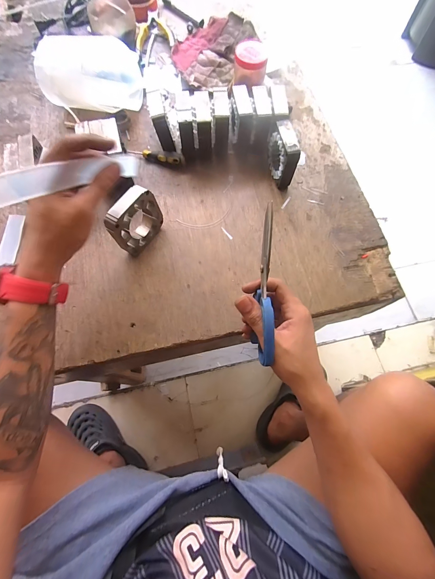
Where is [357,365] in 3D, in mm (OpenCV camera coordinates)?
(431, 235, 831)

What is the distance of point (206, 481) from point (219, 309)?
288 millimetres

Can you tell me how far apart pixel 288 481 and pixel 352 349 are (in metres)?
0.553

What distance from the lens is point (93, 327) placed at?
38.5cm

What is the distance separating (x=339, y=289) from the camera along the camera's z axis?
0.407m

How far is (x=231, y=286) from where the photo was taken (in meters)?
0.405

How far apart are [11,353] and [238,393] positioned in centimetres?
64.9

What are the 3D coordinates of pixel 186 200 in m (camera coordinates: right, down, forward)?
(-0.053, -0.153, 0.460)

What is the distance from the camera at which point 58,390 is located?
0.953m

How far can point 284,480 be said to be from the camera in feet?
1.363

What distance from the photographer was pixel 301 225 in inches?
17.57

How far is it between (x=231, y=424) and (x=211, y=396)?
0.318 feet

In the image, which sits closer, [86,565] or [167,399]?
[86,565]

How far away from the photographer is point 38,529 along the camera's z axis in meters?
0.336

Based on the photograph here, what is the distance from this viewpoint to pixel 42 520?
13.35 inches

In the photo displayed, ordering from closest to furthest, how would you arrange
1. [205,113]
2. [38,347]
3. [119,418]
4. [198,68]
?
[38,347] < [205,113] < [198,68] < [119,418]

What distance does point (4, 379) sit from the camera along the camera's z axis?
0.861 feet

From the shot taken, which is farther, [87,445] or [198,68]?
[87,445]

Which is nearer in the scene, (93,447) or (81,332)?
(81,332)

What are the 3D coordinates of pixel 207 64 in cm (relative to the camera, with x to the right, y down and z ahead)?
(-2.0, -46.3, 55.5)

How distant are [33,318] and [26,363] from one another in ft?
0.153

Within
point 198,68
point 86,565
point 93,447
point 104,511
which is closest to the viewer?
point 86,565

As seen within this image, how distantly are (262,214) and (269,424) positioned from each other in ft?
1.858
